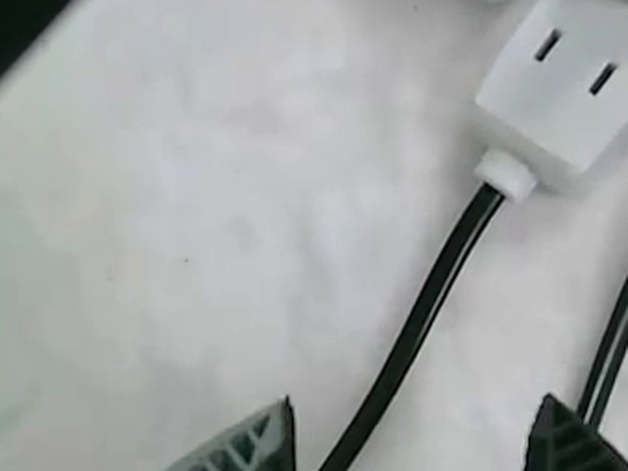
Ranking point [584, 453] and point [372, 287] by depth, the farther comes out as point [372, 287].
In camera coordinates, point [608, 272] has a depth of 14.7 cm.
The distance from point [222, 414] to point [372, 287] is 3.8 cm.
The camera sees point [329, 268] at a depth of 16.0 cm.
The camera depth at point [82, 418] is 16.8 cm.
The range from the camera to point [222, 414] is 16.0 cm.
Looking through the camera, point [351, 152] is about 16.3 cm away.
